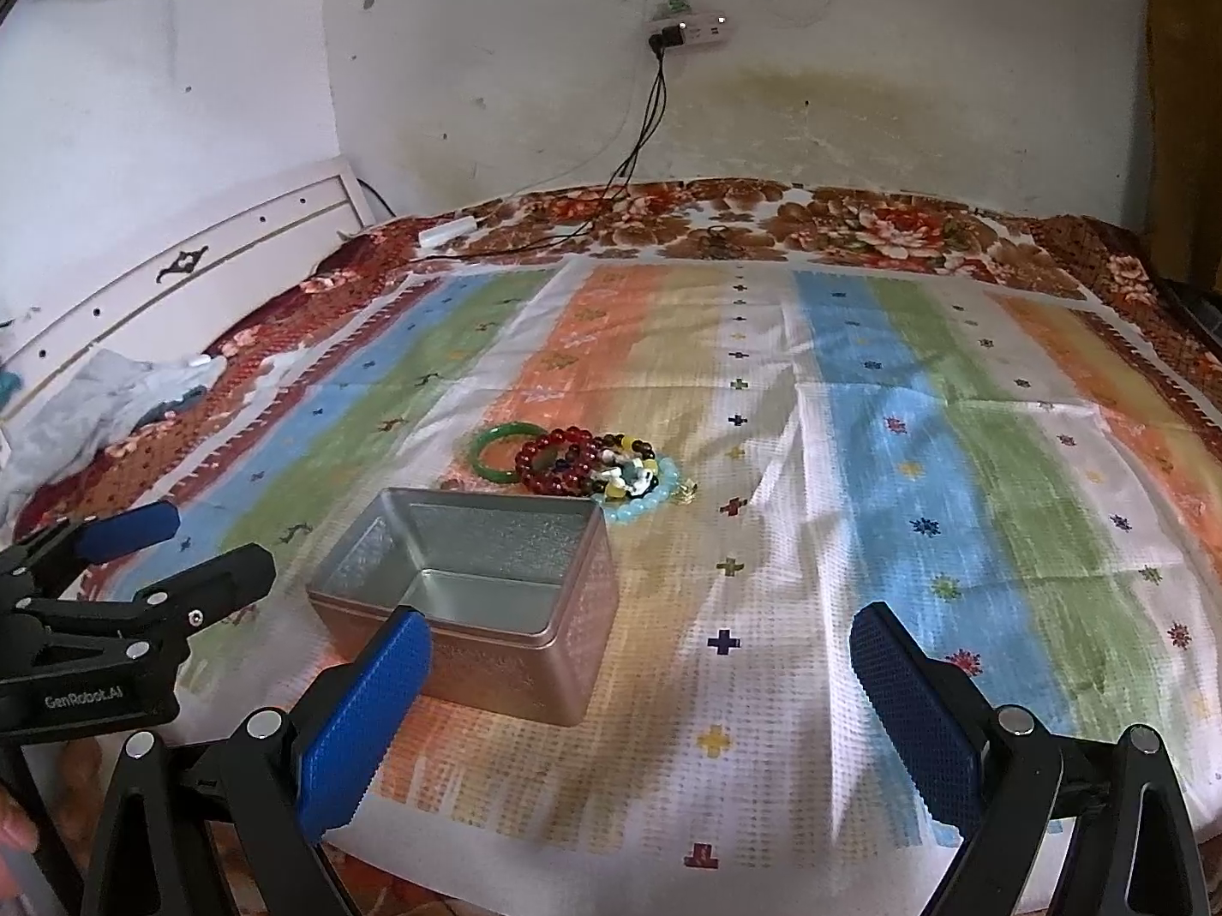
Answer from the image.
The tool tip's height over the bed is 13 centimeters.
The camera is 24 centimeters above the bed.
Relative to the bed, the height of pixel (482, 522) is 5 centimeters.
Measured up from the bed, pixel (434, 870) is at 0 centimeters.
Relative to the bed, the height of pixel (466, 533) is 4 centimeters.
